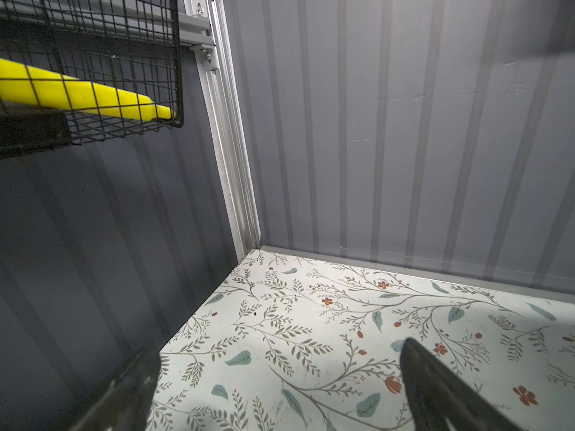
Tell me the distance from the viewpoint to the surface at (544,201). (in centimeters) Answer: 32.7 cm.
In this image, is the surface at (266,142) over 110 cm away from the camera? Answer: No.
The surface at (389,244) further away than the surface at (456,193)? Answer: Yes.
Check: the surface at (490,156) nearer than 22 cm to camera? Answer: No.
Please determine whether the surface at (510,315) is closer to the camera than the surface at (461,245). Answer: Yes.
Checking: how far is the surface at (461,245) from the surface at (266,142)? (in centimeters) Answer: 36.5 cm.
